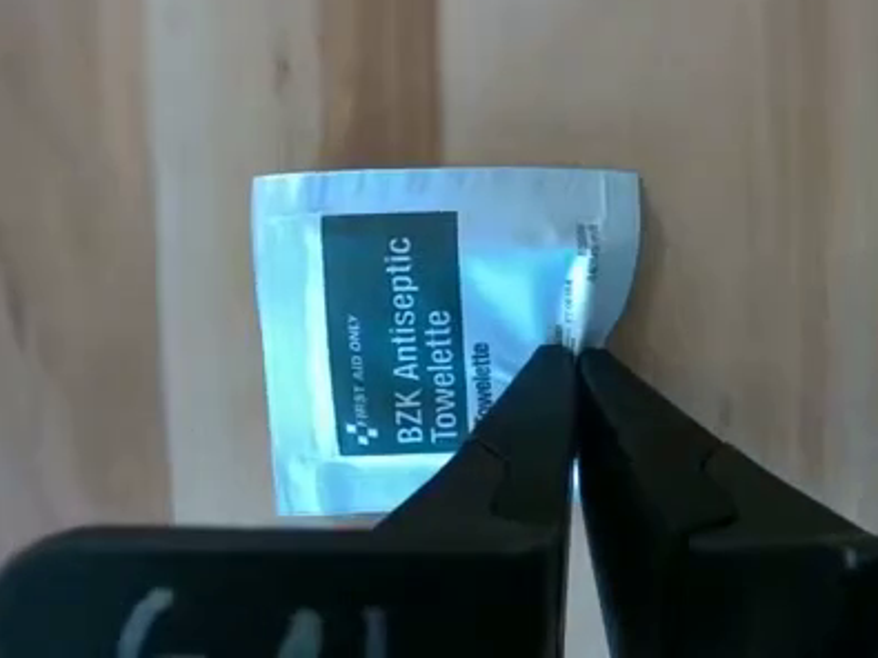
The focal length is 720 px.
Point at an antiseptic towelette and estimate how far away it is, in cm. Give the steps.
Pixel: (434, 334)
Opposite edges: (263, 347), (609, 329)
Span in pixels = sqrt((609 - 263)^2 + (347 - 329)^2) = 346 px
Real span: about 4.7 cm
Distance = focal length * real span / span in pixels = 720 * 4.7 / 346 = 9.8 cm
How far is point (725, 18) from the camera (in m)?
0.097
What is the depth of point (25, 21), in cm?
9.8
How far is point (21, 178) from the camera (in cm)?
10.0
